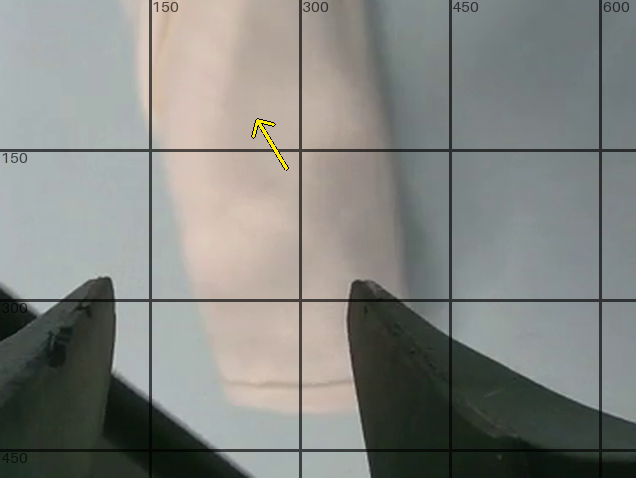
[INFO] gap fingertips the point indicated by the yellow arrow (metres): 0.10
